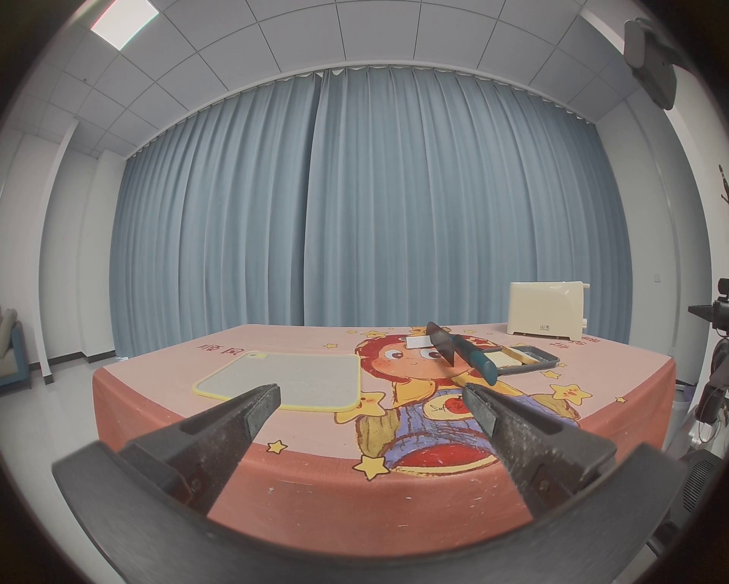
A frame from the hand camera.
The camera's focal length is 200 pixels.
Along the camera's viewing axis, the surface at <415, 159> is 1.189 m out.
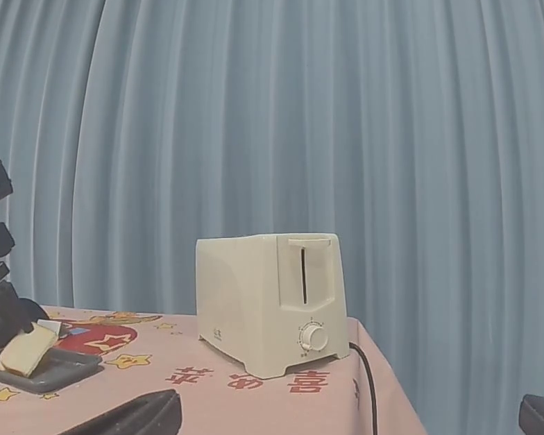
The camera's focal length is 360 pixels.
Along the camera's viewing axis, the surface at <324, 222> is 1.190 m out.
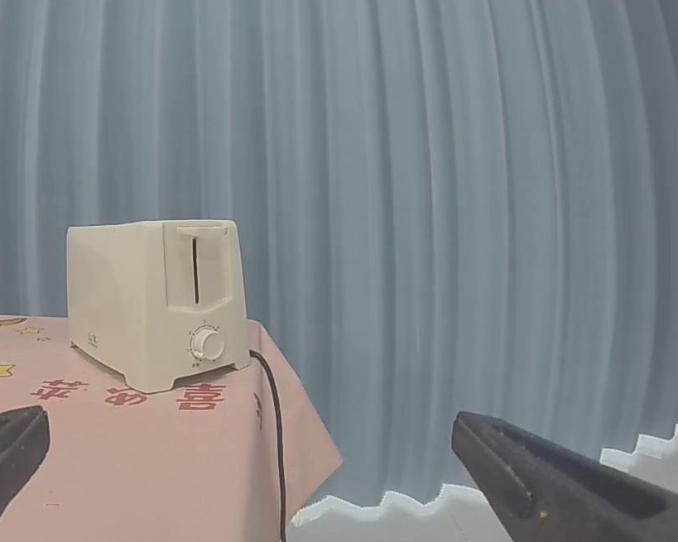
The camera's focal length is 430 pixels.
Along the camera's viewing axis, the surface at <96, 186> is 1.069 m out.
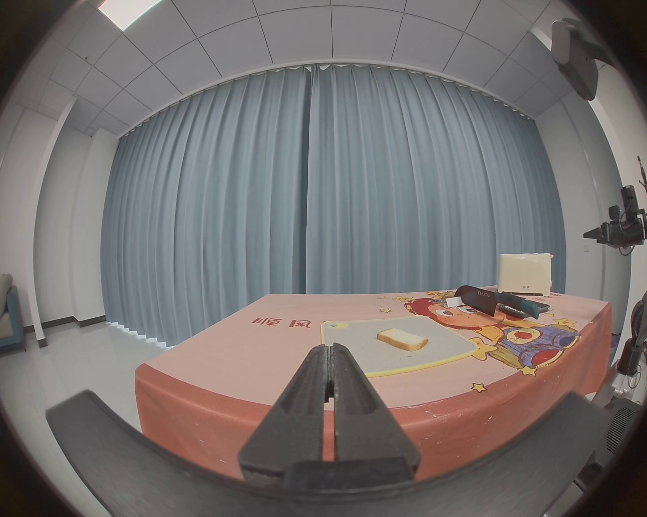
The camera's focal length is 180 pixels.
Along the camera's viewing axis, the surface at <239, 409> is 0.143 m out.
